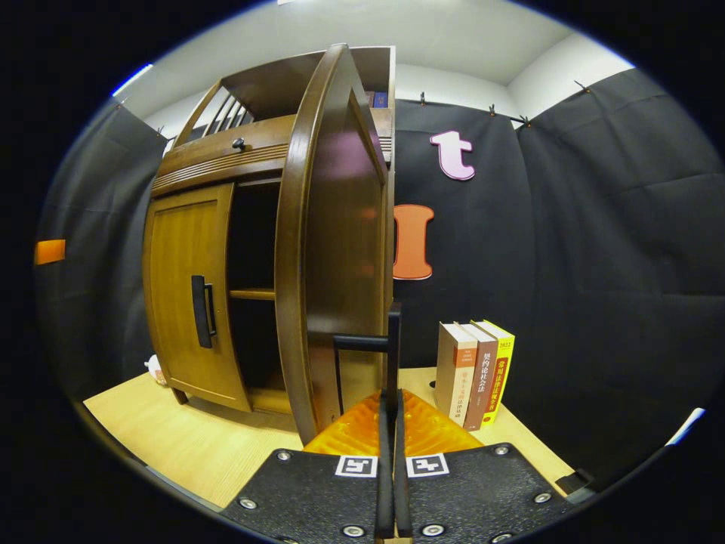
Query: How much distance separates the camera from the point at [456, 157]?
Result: 0.902 meters
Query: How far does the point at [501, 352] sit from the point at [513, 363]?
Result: 0.681 meters
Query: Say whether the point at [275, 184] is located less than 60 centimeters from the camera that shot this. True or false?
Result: true
